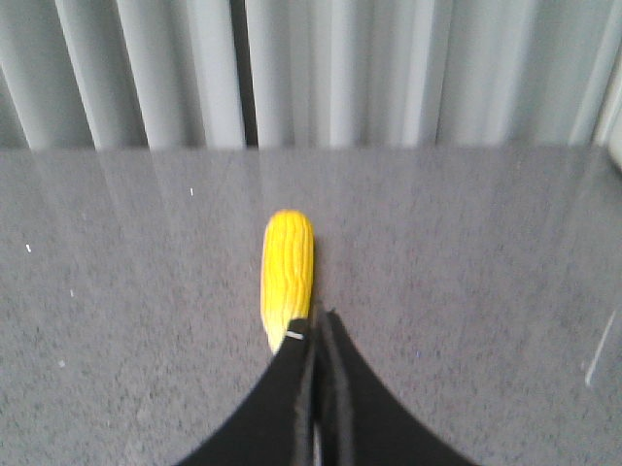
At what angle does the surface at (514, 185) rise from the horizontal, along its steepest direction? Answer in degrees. Around 0 degrees.
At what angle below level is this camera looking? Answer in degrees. Around 36 degrees.
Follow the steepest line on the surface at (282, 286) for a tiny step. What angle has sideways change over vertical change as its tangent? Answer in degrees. Around 83 degrees.
